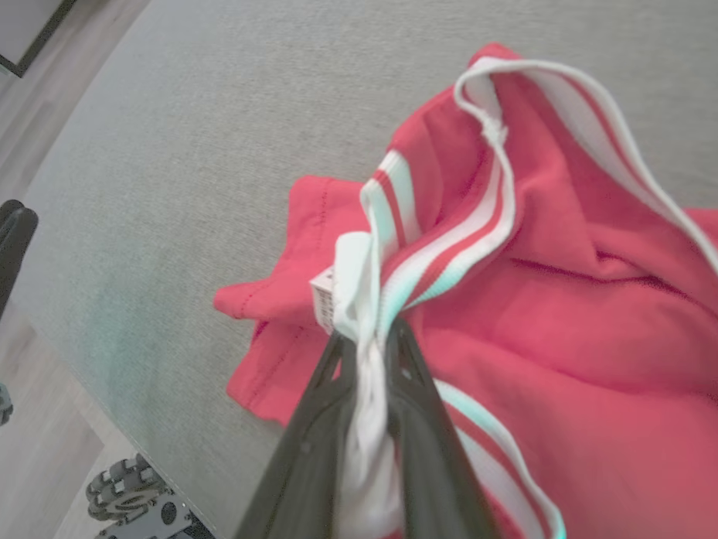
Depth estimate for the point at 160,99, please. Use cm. I'd say 36.4 centimeters.
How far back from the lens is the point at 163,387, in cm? Roughly 25.2 centimeters from the viewpoint.
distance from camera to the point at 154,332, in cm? That's 26.8 centimeters.
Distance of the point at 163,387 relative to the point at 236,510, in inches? ~3.8 inches
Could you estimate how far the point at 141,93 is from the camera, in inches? That's 15.3 inches.
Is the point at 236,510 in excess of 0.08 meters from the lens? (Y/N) Y
